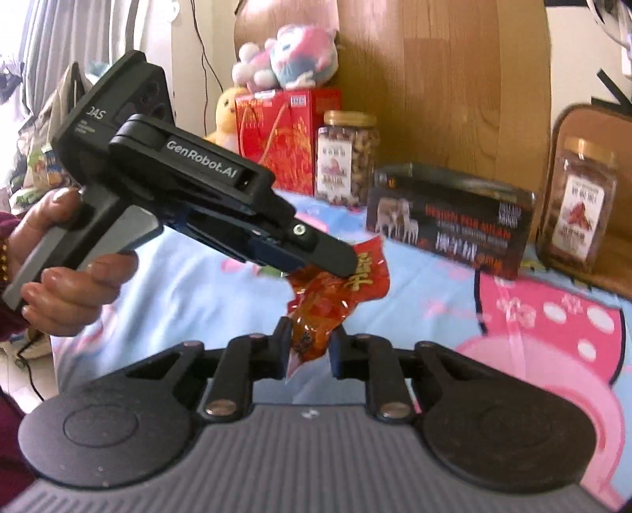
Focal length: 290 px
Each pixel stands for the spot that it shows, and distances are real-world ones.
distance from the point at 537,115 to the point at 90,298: 58 cm
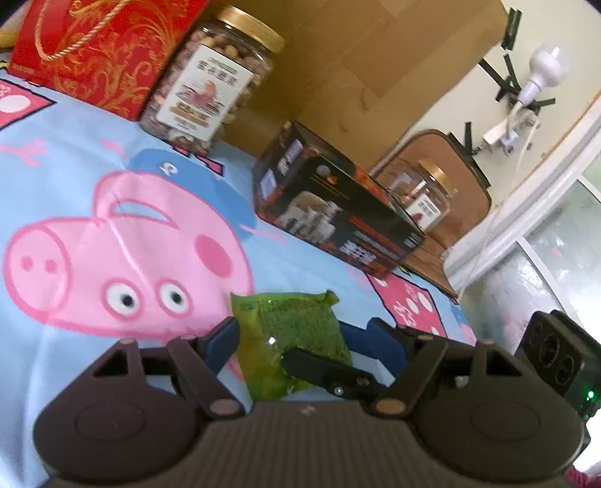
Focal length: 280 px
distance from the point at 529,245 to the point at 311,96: 65 cm
